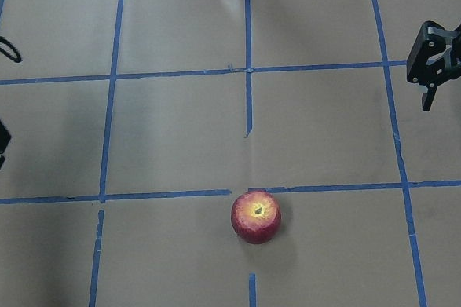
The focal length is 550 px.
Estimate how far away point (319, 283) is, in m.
0.814
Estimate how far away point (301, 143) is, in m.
0.916
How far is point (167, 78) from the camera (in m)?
0.986
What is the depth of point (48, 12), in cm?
106.9
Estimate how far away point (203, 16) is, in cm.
103.8
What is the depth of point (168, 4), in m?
1.053
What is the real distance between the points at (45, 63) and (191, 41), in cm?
27.2
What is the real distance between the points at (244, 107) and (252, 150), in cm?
8.4
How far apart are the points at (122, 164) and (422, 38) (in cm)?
54.6
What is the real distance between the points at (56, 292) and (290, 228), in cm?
37.2
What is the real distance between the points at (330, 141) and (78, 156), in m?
0.425
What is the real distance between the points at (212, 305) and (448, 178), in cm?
42.3
